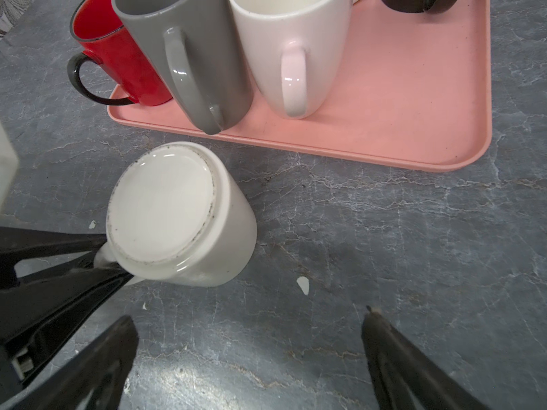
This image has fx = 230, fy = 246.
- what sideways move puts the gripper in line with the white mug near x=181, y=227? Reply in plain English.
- 3.6 cm to the left, approximately.
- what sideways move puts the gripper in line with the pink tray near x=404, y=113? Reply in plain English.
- 13.9 cm to the right, approximately.
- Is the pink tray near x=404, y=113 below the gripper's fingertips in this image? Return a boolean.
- False.
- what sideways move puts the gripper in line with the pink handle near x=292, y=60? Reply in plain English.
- 2.8 cm to the right, approximately.
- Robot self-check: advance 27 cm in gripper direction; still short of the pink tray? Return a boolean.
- False
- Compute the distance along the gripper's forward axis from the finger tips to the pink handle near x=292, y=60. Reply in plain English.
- 9.5 cm in the pointing direction.
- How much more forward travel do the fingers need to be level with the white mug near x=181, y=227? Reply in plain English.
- Roughly 4.7 cm ahead of the tips.
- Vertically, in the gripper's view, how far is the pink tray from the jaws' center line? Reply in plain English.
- Nudge it 5.8 cm up.
